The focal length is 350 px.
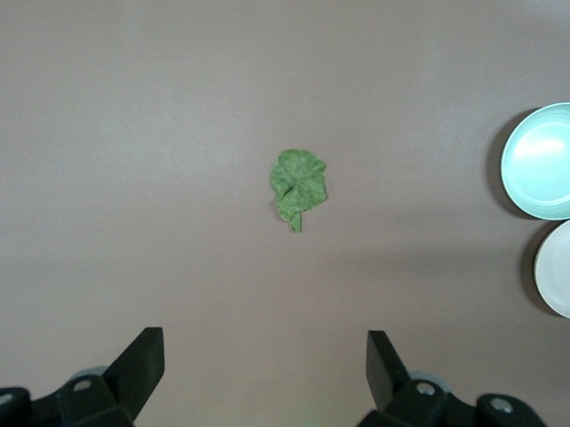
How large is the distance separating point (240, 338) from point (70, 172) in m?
0.448

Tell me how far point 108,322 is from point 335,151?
0.548m

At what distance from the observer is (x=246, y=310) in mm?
662

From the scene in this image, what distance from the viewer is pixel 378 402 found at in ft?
0.420

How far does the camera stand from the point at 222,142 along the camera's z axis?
62.0cm

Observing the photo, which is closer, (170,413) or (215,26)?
(215,26)

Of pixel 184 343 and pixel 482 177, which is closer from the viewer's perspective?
pixel 482 177

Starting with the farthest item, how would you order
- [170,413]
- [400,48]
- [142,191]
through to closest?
[170,413]
[142,191]
[400,48]

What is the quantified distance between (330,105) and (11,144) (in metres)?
0.590

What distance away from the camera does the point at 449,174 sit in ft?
2.021

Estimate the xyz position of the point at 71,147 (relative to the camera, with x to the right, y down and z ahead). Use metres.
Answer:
(-0.397, -0.129, 0.629)

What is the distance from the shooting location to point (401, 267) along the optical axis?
641 millimetres

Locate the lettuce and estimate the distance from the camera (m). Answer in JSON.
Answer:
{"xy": [299, 184], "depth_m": 0.621}

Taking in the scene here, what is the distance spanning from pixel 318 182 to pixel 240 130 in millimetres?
167

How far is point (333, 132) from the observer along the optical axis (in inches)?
24.10

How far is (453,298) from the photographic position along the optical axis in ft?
2.120

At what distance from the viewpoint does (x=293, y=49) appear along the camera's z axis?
0.595 meters

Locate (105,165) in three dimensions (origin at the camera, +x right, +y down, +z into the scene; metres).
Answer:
(-0.336, -0.095, 0.631)
